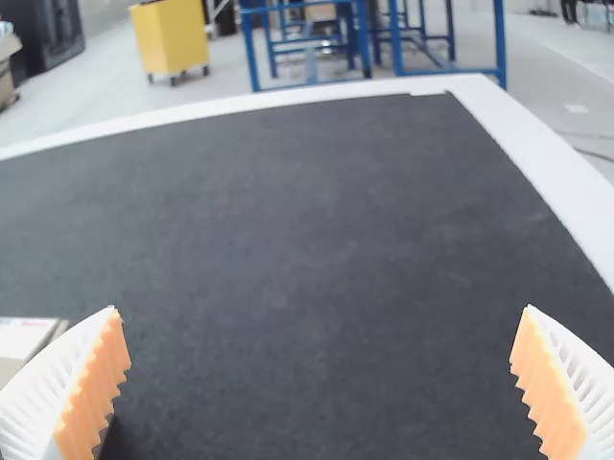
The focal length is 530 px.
pixel (535, 65) depth from viewpoint: 4185 millimeters.
nearer the camera, pixel (433, 117) or pixel (410, 209): Pixel (410, 209).
pixel (400, 199) depth: 576 millimeters.
larger camera distance pixel (257, 122) or pixel (462, 17): Pixel (462, 17).
pixel (595, 126) depth (from camera): 2823 millimeters.
